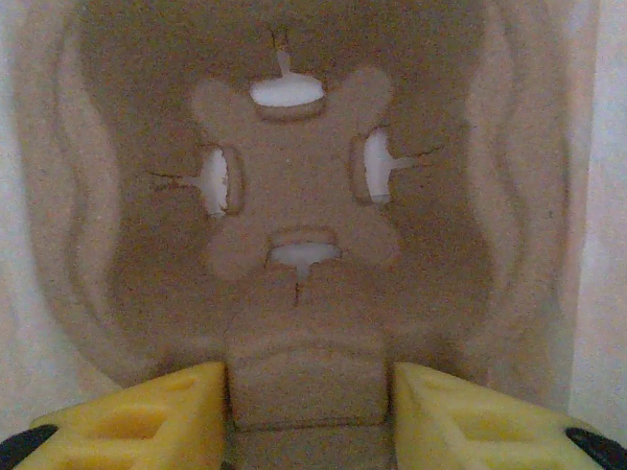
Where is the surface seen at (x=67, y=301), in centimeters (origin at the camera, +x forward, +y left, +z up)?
(8.4, 5.1, -1.4)

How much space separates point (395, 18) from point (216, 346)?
85mm

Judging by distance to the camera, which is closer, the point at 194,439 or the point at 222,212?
the point at 194,439

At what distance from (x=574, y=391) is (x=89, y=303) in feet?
0.495

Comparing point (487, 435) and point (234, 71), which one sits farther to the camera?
point (234, 71)

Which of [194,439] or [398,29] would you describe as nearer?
[194,439]

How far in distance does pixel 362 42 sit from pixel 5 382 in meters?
0.157

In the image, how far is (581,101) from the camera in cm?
12.0

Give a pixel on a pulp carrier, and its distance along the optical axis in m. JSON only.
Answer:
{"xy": [296, 195], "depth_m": 0.118}

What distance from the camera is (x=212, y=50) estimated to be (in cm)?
10.2

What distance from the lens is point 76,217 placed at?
8.4 centimetres

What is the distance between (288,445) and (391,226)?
62mm

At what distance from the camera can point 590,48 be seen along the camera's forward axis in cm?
11.7

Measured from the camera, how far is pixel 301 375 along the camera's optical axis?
0.085 metres

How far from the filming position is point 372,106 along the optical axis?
0.371 feet

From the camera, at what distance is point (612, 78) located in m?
0.119

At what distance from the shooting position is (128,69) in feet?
0.296

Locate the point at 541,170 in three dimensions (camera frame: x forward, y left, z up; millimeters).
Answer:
(83, -46, 13)
